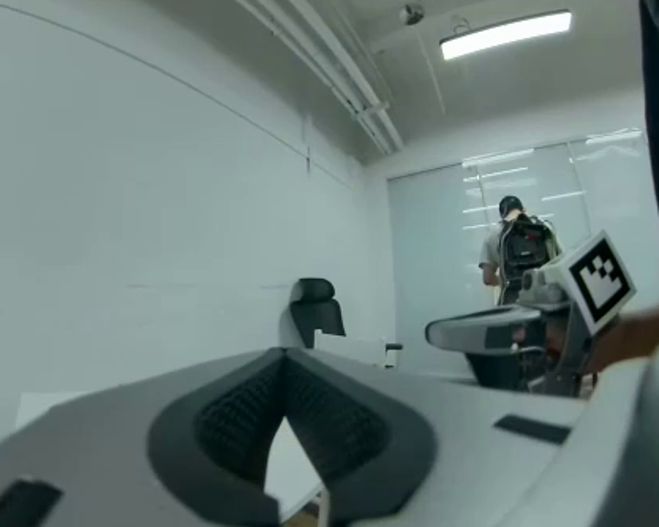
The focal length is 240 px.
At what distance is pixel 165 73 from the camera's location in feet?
2.634

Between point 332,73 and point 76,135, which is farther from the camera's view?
point 332,73

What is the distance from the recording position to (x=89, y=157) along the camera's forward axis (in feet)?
1.868

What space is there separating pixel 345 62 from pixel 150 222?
1.768 m

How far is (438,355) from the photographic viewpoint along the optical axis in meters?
2.563

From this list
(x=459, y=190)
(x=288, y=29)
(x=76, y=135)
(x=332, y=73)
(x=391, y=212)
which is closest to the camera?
(x=76, y=135)

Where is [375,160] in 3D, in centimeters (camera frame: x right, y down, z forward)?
(64.1, -134.7, 302.0)

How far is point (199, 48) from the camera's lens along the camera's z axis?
0.965 m

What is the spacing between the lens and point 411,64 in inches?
91.33

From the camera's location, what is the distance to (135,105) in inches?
27.61

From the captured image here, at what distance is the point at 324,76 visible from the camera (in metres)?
1.590

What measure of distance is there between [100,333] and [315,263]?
4.849 ft

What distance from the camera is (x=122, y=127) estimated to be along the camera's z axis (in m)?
0.669

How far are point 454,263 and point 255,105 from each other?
2.473 metres

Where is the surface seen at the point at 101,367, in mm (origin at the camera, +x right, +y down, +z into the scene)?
(-814, 426, 621)

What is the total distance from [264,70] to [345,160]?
1.334m

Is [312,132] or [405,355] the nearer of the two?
[312,132]
